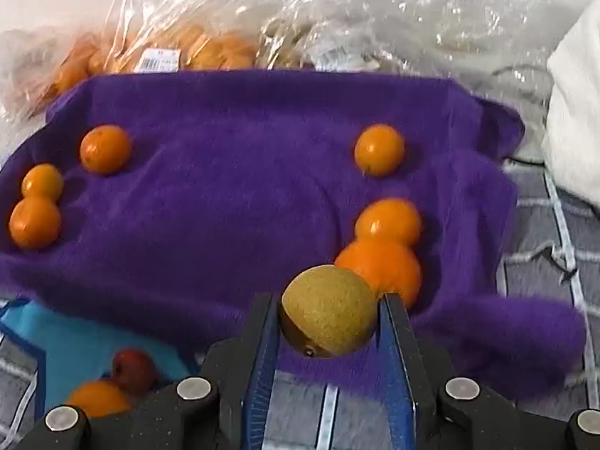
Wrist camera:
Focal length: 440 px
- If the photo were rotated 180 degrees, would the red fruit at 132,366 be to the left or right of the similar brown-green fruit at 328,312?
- Right.
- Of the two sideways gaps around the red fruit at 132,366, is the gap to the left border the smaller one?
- Yes.
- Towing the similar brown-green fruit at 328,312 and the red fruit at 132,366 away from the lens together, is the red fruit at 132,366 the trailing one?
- No.
